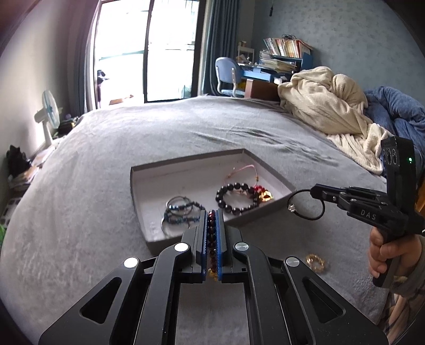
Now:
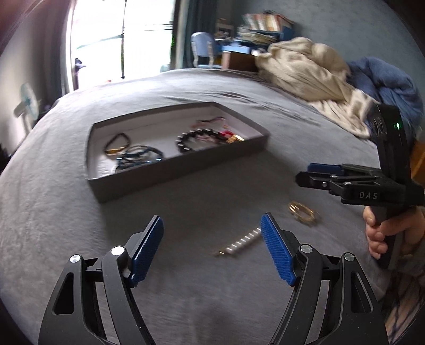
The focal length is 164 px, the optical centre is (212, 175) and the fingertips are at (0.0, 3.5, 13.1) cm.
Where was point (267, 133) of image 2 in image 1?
[294, 188]
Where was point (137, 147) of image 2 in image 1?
[179, 198]
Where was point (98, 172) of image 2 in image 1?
[147, 225]
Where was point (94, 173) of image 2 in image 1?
[144, 228]
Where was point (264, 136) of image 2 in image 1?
[291, 193]
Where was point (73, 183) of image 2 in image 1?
[119, 229]
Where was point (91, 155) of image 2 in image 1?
[136, 204]
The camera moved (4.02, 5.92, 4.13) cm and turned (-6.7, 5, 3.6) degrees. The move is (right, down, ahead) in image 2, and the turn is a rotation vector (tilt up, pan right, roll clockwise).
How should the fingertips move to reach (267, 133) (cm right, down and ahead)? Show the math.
In image 1: (294, 188)
Lens distortion: too large to triangulate
Estimated depth: about 28.3 cm
Right of the camera: about 10.2 cm
Down from the camera: about -7.8 cm
Offset = (right, down, depth) - fingertips = (10.2, -7.8, 28.3) - (0.0, 3.5, 13.1) = (10.2, -11.3, 15.2) cm
Would closing now pinch that exact spot? no
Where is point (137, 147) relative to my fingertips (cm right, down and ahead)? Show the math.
In image 1: (179, 198)
Lens distortion: too large to triangulate
Estimated depth: about 25.5 cm
Right of the camera: about -12.6 cm
Down from the camera: about -4.7 cm
Offset = (right, down, depth) - fingertips = (-12.6, -4.7, 25.5) - (0.0, 3.5, 13.1) = (-12.6, -8.2, 12.4) cm
Would closing now pinch that exact spot? no
